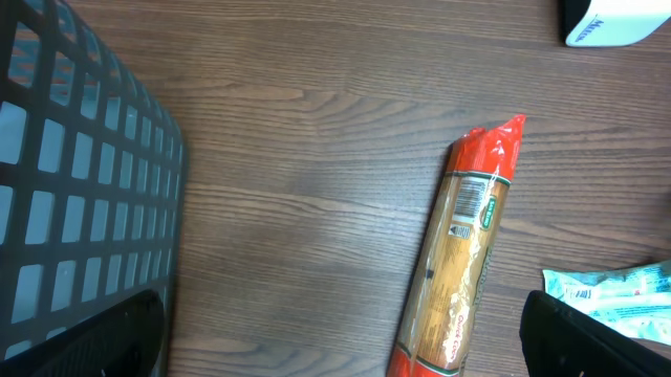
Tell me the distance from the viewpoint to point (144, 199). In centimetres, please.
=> approximately 26.7 cm
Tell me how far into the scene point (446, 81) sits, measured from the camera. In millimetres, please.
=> approximately 391 mm
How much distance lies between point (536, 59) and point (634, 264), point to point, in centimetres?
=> approximately 25.1 cm
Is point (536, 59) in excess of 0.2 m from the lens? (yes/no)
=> yes
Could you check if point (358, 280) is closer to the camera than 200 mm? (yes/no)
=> no
